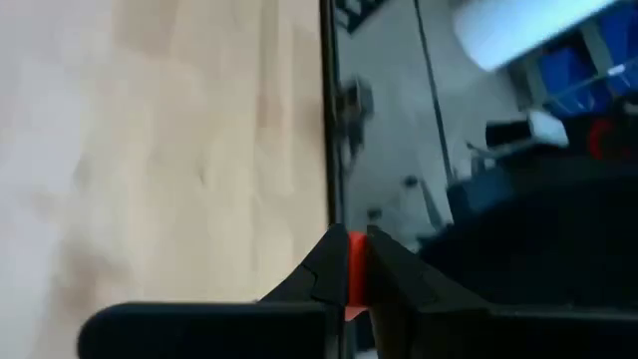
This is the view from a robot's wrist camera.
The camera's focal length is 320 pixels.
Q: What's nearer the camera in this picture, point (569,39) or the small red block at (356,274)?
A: small red block at (356,274)
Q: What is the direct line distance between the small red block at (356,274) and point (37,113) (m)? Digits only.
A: 0.272
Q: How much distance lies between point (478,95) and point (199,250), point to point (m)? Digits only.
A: 3.230
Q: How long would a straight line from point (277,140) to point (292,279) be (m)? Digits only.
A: 0.305
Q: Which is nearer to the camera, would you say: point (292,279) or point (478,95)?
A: point (292,279)
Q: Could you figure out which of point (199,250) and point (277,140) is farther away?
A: point (277,140)
